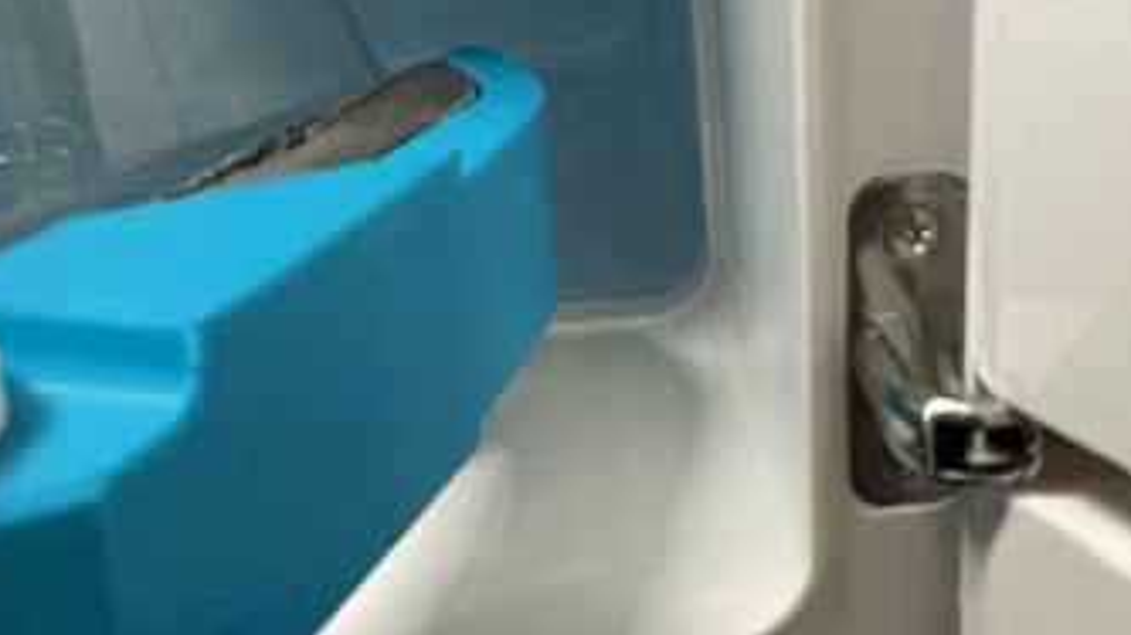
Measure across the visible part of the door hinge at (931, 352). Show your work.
Real size ≈ 2.9 cm
Edges: (906, 174), (950, 487)
Size in the image = √((950 - 906)² + (487 - 174)²) = 316 px
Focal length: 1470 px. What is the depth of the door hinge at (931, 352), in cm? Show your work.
Distance from the camera = focal length · real size / size in the image = 1470 · 2.9 / 316 = 13.5 cm
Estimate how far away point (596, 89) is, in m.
0.204
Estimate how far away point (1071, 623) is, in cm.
12.7
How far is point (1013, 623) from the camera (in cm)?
13.4
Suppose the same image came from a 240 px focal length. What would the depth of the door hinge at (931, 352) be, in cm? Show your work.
Distance from the camera = focal length · real size / size in the image = 240 · 2.9 / 316 = 2.2 cm
